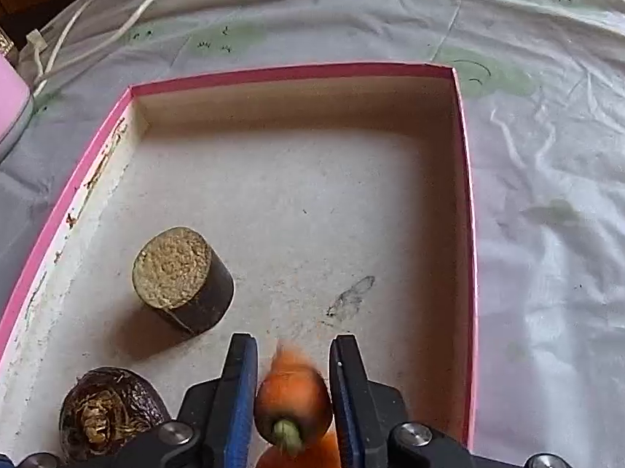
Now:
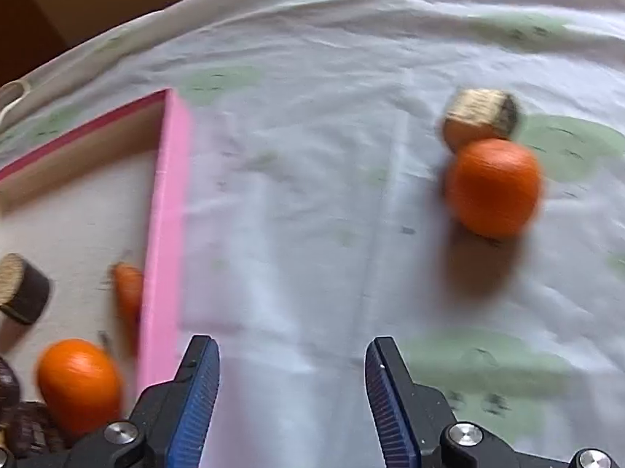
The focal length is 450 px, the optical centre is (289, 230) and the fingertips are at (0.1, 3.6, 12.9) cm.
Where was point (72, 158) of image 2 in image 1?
[270, 100]
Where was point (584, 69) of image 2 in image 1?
out of view
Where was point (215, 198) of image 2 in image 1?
[498, 244]
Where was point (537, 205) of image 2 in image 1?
out of view
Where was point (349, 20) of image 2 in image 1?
out of view
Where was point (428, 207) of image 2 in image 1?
out of view
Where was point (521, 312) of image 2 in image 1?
out of view
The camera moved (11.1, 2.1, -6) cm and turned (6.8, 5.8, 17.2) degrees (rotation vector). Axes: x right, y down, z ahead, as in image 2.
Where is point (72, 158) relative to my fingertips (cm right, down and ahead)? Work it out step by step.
Same point in image 1: (270, 100)
Lens distortion: too large to triangulate
Estimated depth ≈ 30.0 cm
Right of the camera ≈ -16.0 cm
Down from the camera ≈ -5.3 cm
From the fingertips = (right, down, depth) - fingertips = (-16.0, -5.3, 30.0) - (0.1, 3.6, 12.9) = (-16.1, -8.9, 17.1) cm
If I closed now, would that point be between the fingertips? no
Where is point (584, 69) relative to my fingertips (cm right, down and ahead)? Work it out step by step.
Same point in image 1: out of view, so can't triangulate
Estimated depth ≈ 20.1 cm
Right of the camera ≈ 16.6 cm
Down from the camera ≈ -9.1 cm
From the fingertips = (right, down, depth) - fingertips = (16.6, -9.1, 20.1) - (0.1, 3.6, 12.9) = (16.5, -12.7, 7.2) cm
If I closed now, would that point be between the fingertips? no
